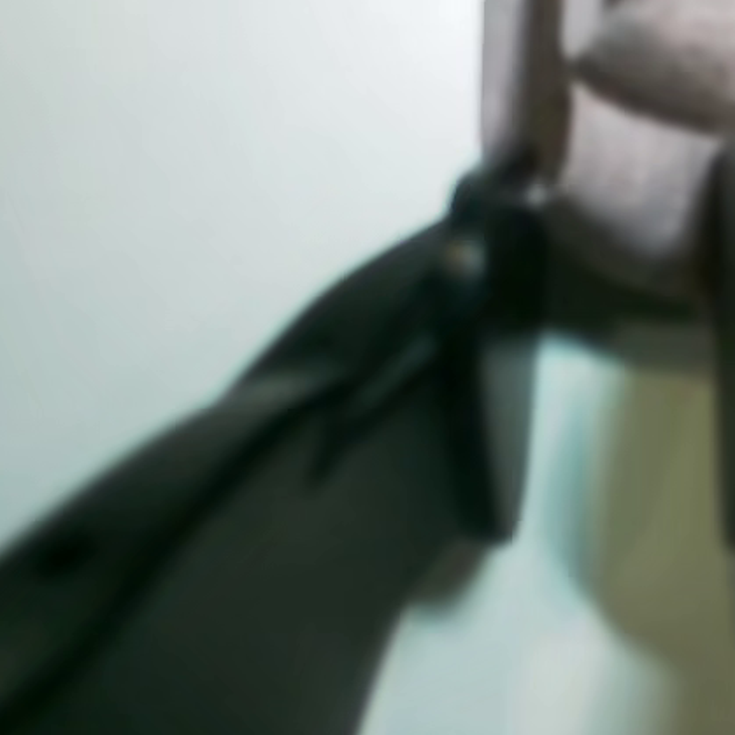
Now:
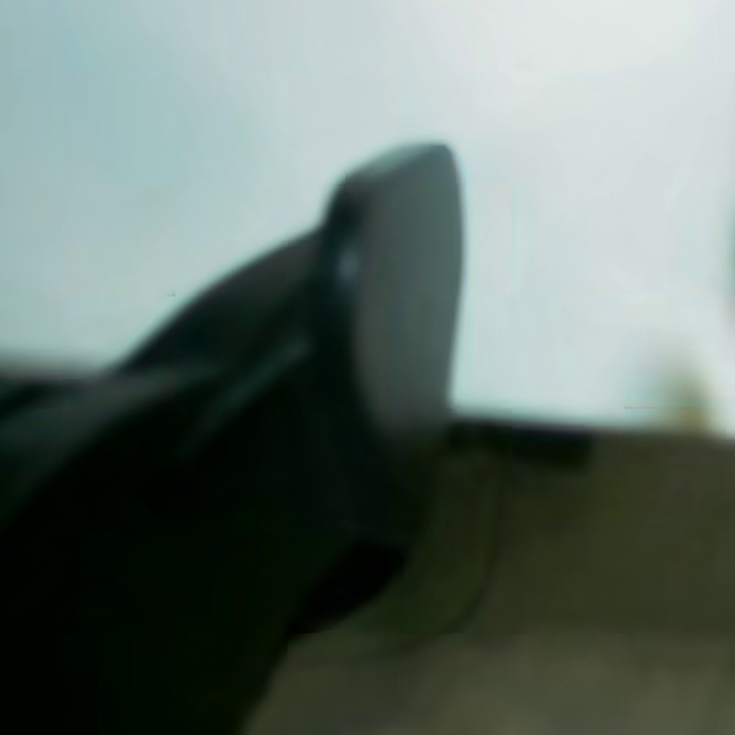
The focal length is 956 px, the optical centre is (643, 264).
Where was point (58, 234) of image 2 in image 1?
out of view
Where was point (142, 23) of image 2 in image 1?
out of view
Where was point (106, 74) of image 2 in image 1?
out of view
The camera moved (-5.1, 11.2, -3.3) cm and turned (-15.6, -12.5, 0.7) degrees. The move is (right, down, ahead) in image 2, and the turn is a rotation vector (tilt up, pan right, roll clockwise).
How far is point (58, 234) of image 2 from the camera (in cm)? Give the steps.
Match in image 1: out of view, so can't triangulate
Depth by eye ≈ 16.7 cm
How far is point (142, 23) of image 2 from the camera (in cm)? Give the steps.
Match in image 1: out of view, so can't triangulate
Depth by eye ≈ 16.1 cm
